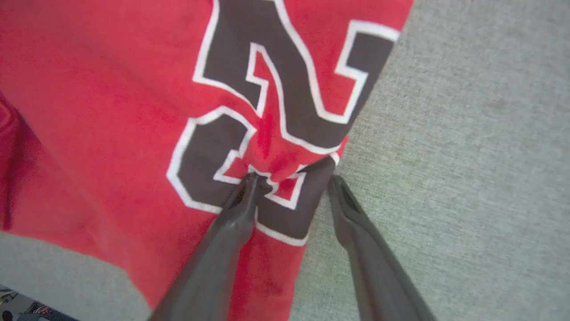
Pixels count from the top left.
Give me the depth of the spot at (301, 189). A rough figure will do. 4 inches
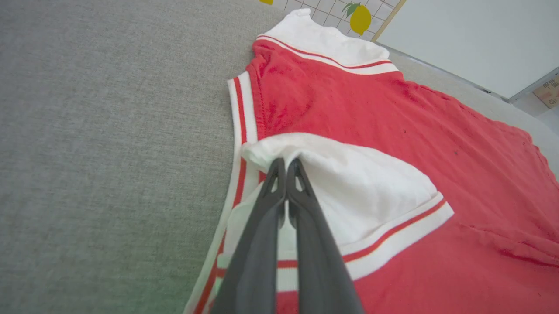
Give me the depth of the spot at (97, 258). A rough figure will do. 4 inches
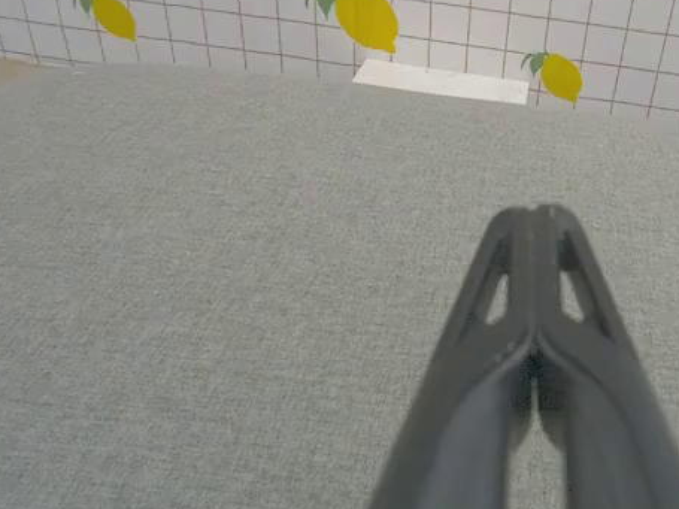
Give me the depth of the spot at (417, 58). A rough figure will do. 37 inches
